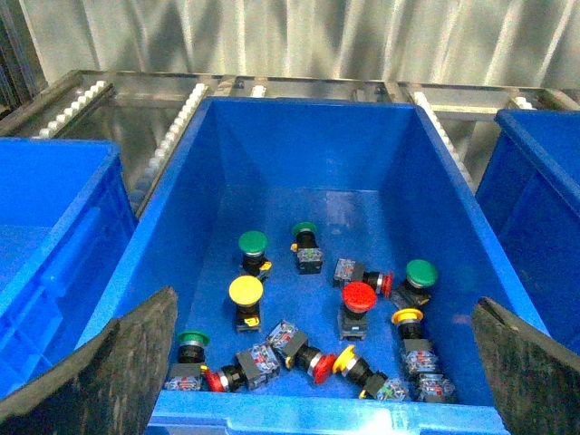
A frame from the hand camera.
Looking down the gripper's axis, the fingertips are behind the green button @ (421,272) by 277 millimetres.
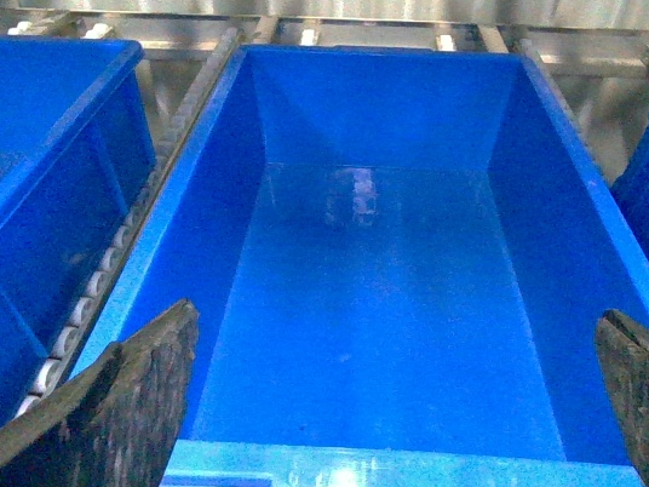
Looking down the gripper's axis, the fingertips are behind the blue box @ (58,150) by 316 millimetres.
